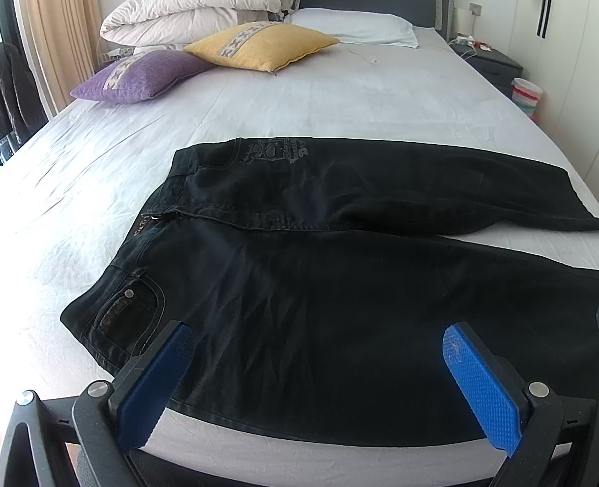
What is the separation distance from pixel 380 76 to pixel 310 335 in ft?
2.715

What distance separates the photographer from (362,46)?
1087mm

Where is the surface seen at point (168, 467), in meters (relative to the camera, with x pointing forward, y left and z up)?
(0.208, 0.126, -0.208)

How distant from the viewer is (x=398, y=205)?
1.198 feet

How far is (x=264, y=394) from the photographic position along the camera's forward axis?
0.794 ft

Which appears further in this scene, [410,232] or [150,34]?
[150,34]

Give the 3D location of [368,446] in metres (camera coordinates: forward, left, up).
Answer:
(0.211, -0.055, -0.172)

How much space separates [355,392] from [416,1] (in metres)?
2.145

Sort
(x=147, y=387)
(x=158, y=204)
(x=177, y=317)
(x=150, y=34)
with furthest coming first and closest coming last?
(x=150, y=34), (x=158, y=204), (x=177, y=317), (x=147, y=387)

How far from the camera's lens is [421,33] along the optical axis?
1.358 metres

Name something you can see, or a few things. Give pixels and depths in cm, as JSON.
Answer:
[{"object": "purple cushion", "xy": [140, 78], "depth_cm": 76.0}, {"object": "yellow cushion", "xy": [263, 46], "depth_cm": 84.4}]

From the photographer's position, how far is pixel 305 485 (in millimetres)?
198

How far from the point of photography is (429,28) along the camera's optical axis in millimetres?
1464

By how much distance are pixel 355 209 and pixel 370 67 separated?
76.1 cm

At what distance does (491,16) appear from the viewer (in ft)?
4.698

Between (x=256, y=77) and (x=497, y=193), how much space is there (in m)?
0.742

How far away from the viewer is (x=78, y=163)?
575 millimetres

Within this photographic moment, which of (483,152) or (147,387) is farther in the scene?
(483,152)
